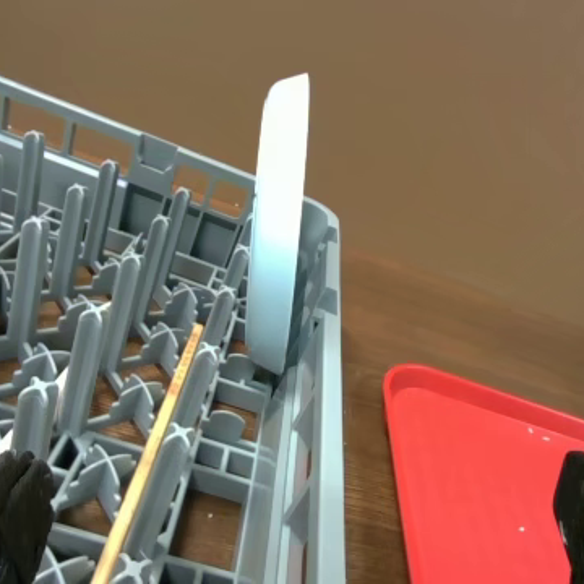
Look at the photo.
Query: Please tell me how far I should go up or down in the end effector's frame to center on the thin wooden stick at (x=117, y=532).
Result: Down 11.4 cm
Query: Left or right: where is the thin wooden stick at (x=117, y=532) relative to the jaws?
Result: Left
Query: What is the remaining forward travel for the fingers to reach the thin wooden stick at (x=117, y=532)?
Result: About 8.1 cm
